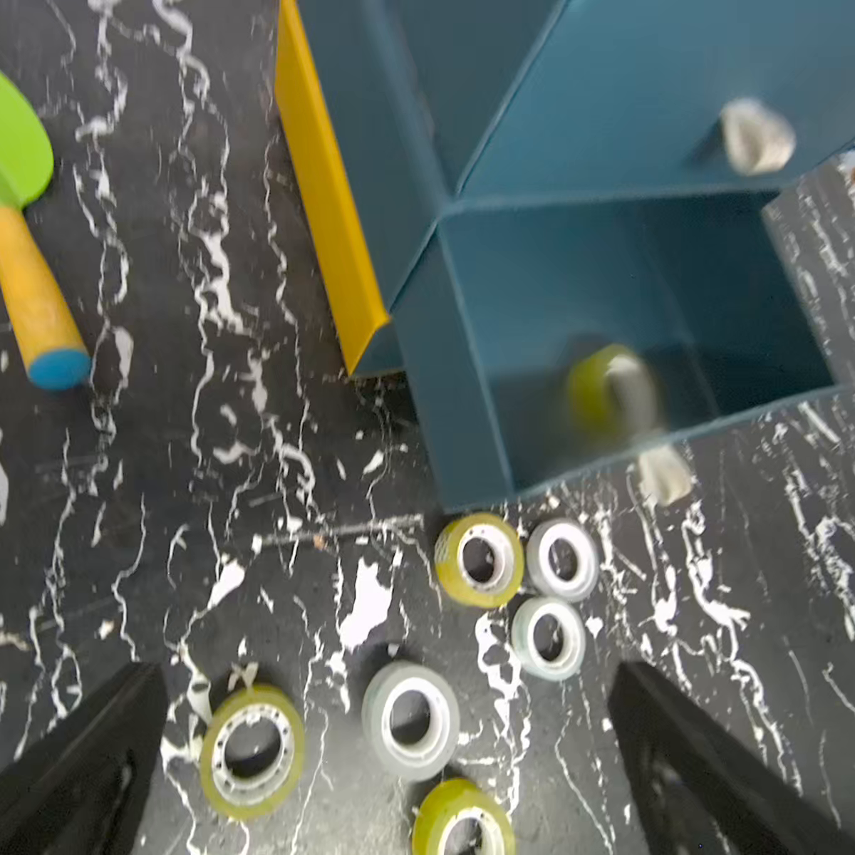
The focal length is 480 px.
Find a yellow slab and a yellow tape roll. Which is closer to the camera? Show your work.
Yellow slab: pixel (324, 188), depth ≈ 25.7 cm
Yellow tape roll: pixel (457, 803), depth ≈ 23.2 cm
Depths: 23.2 < 25.7
Closer: yellow tape roll
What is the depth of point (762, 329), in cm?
24.2
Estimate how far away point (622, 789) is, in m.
0.273
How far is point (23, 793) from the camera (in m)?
0.064
